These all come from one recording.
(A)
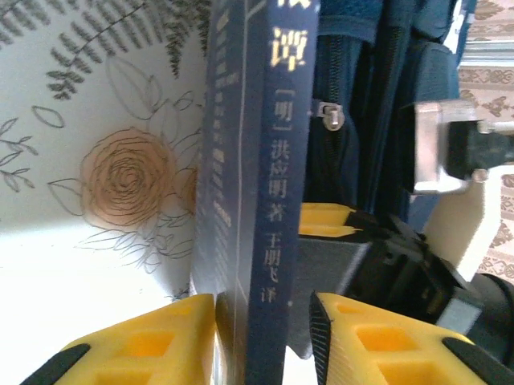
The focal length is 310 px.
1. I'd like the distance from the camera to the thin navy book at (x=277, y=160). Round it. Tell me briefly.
Close to 0.06m.
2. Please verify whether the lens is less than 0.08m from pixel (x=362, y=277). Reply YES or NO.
NO
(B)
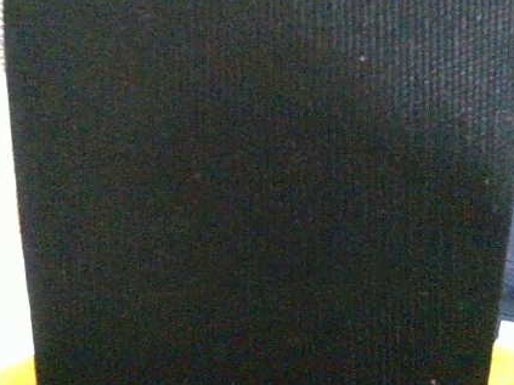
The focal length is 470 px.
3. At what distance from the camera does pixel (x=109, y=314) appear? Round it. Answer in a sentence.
I'd say 0.06m.
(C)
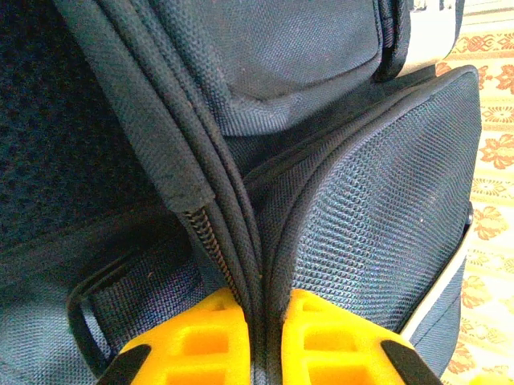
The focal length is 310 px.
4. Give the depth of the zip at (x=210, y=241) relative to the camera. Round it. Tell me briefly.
Roughly 0.08m from the viewpoint.
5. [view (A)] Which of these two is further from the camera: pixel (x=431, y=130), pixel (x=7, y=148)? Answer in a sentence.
Pixel (x=431, y=130) is further.
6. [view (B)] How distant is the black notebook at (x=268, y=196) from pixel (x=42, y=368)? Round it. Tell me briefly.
0.04m or so.
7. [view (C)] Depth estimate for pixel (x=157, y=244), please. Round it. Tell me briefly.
Roughly 0.11m.
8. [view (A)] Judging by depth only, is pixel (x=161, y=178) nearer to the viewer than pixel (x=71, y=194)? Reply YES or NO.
NO
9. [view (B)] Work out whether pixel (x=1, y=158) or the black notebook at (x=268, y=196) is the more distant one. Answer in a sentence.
My answer is pixel (x=1, y=158).
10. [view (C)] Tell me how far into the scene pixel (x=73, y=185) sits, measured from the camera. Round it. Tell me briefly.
0.09m, roughly.
